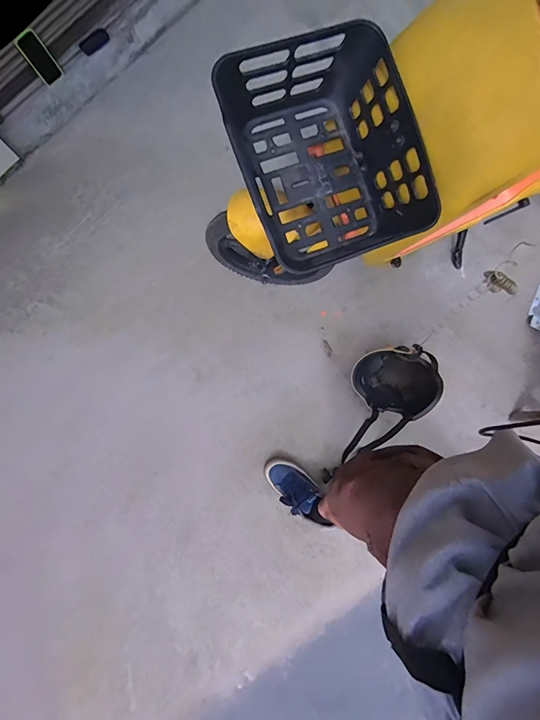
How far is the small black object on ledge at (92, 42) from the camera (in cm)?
135.1
